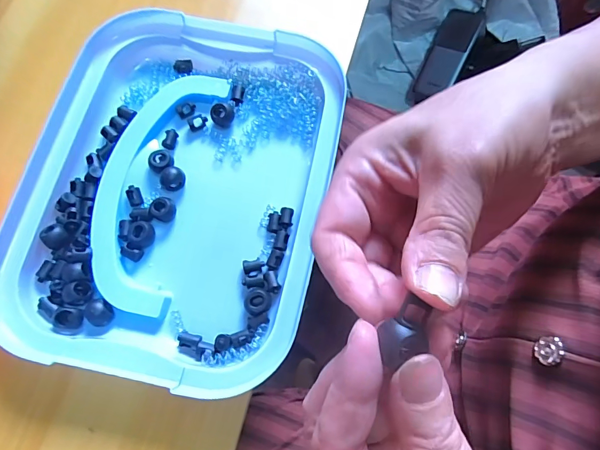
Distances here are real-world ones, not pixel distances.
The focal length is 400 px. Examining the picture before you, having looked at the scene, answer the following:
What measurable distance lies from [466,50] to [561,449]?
1.751ft

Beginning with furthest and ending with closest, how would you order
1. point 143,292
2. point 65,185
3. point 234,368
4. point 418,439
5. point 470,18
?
point 470,18, point 65,185, point 143,292, point 234,368, point 418,439

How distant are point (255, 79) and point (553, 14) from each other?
557 millimetres

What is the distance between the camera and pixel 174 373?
24.2 cm

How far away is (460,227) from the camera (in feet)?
0.45

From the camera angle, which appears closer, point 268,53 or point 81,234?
point 81,234

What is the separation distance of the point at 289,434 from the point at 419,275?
0.28 m

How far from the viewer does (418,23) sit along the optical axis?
23.47 inches

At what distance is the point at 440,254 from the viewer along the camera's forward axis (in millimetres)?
136

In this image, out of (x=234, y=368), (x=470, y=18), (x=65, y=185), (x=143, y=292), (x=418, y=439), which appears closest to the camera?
(x=418, y=439)

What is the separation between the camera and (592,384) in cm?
19.4

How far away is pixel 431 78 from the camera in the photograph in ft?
1.90

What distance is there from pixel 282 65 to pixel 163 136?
108 mm

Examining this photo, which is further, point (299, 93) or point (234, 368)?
point (299, 93)

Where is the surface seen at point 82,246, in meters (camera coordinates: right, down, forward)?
(-0.150, 0.015, 0.275)

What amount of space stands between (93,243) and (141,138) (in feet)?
0.29

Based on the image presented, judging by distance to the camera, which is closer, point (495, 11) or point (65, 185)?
point (65, 185)

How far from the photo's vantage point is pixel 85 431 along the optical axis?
255 mm

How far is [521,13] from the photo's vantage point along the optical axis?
622mm

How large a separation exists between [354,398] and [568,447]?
13.7 cm

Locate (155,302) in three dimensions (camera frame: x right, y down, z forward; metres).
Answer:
(-0.097, 0.052, 0.267)

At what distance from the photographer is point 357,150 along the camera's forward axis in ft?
0.57

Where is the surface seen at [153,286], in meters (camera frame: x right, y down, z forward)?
(-0.101, 0.042, 0.274)
